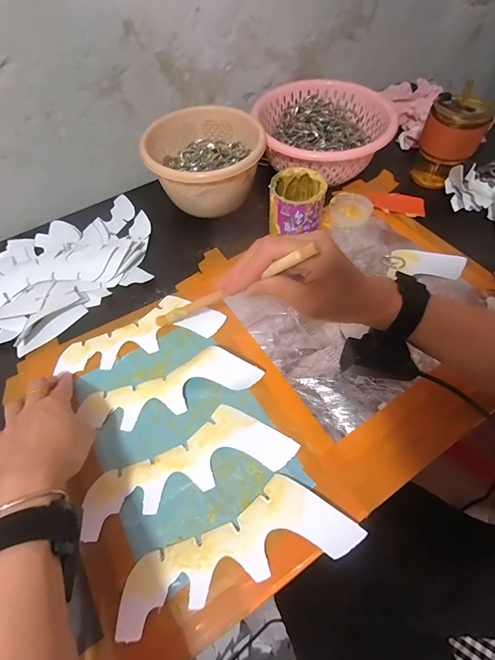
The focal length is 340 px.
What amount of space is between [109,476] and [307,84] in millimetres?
661

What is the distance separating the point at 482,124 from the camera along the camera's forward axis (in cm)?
45.3

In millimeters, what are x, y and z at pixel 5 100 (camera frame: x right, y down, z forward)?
(-296, -281, 410)

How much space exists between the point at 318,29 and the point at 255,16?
12.0cm

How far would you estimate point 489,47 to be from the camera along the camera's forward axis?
0.694 m

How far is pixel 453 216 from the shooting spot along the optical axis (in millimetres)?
506

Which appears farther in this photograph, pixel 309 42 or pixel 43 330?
pixel 309 42

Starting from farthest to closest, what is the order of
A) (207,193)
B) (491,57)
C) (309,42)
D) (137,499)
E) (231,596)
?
(491,57) → (309,42) → (207,193) → (137,499) → (231,596)

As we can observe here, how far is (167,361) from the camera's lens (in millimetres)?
409

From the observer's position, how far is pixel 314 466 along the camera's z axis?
33.9cm

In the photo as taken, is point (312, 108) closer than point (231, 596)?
No

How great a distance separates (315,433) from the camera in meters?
0.356

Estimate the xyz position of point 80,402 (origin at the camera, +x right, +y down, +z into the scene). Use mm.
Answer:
(-191, 82, 382)

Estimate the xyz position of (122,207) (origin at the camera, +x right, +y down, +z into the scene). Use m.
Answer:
(-0.204, -0.200, 0.548)

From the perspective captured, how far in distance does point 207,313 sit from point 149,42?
0.375 metres

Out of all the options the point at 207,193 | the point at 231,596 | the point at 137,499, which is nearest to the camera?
the point at 231,596

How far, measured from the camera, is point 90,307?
1.488 ft

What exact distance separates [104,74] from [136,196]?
0.163m

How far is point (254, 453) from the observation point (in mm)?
347

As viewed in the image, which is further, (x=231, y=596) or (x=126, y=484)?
(x=126, y=484)

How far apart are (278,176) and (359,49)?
0.394m

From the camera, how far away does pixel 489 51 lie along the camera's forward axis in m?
0.698

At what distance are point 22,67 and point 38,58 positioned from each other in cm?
2.2
